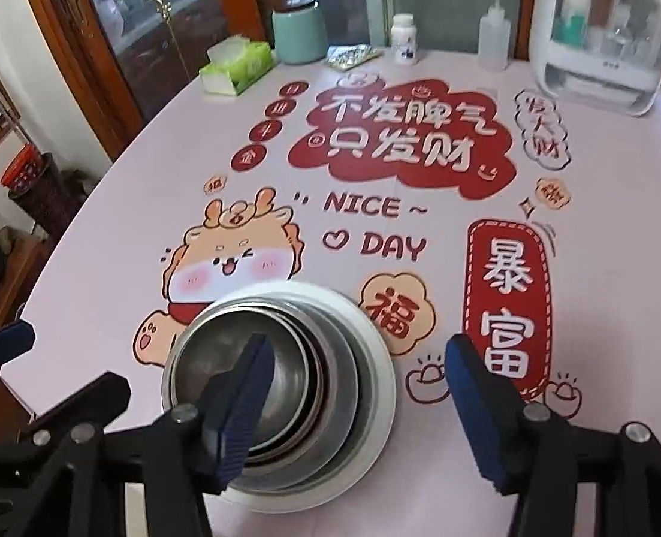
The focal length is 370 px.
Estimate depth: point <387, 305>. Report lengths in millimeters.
~364 millimeters
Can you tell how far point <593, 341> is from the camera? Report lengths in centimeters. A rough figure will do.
~30 centimeters
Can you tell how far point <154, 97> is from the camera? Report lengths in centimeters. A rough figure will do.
~109 centimeters
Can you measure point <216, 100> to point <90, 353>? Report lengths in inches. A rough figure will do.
~21 inches
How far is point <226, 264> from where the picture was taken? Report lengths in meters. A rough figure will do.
~0.43 meters
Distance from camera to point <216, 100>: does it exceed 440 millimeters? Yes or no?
yes
